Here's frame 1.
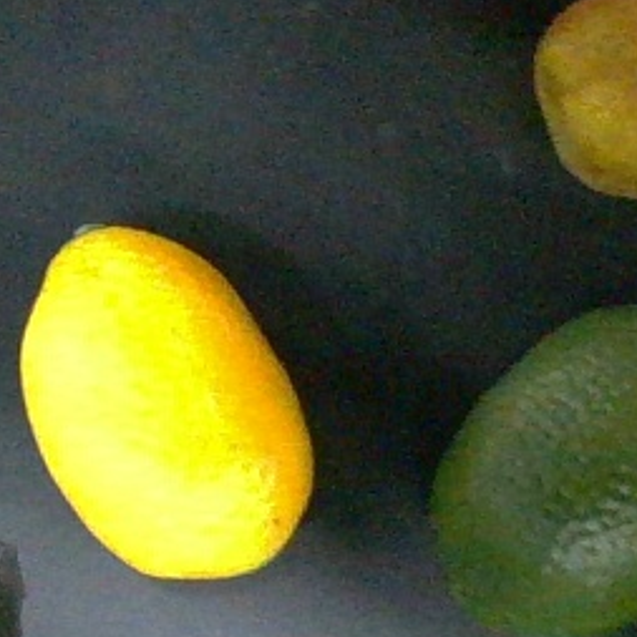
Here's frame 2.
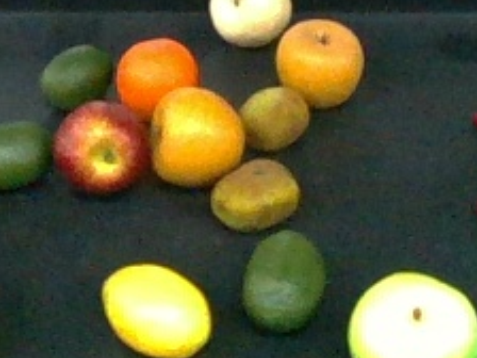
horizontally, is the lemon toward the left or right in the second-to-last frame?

Left

